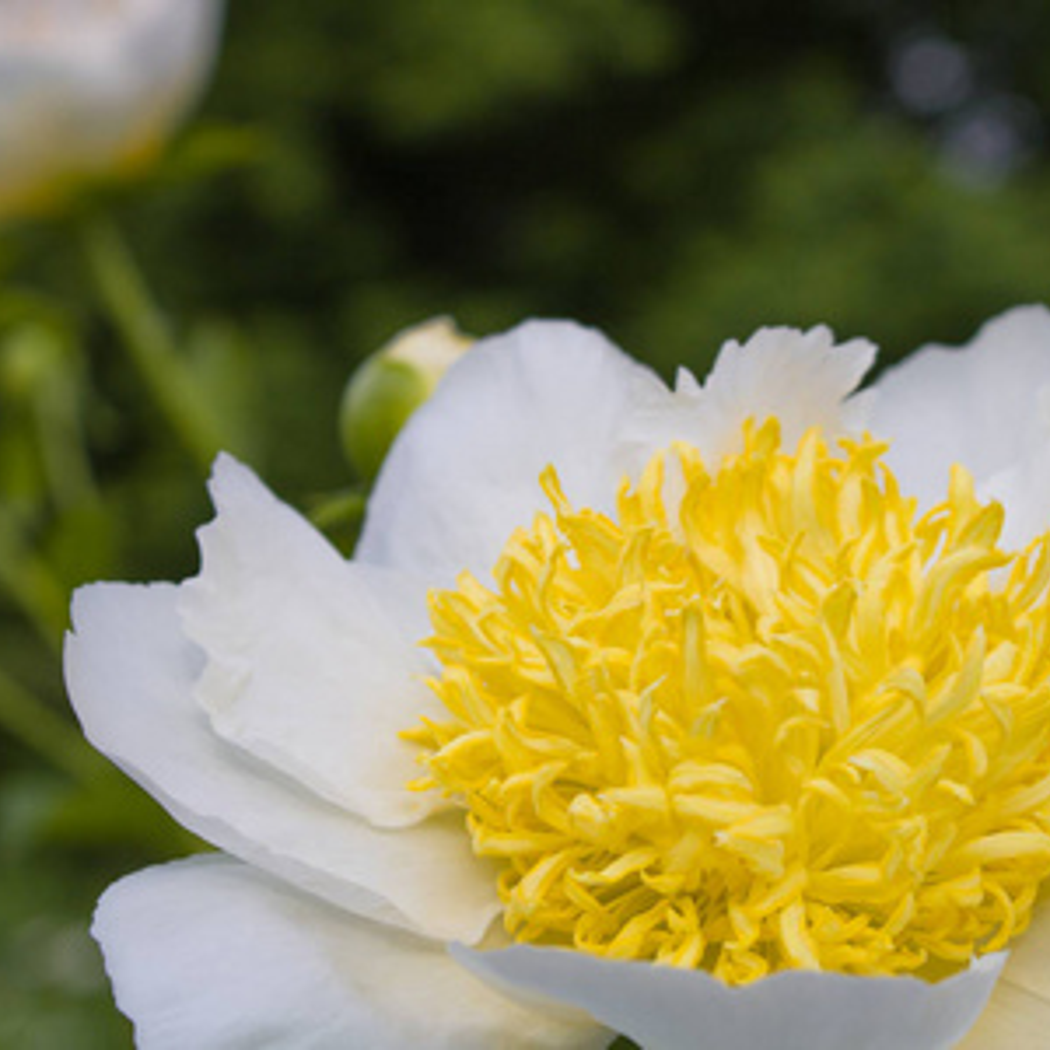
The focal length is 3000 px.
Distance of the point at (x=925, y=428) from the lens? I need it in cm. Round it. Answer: ~32 cm
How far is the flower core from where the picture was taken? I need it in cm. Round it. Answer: ~28 cm
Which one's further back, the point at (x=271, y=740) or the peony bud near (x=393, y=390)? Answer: The peony bud near (x=393, y=390)
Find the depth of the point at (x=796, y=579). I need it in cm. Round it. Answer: ~29 cm
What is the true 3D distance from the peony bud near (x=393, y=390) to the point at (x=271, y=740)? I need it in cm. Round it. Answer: ~7 cm
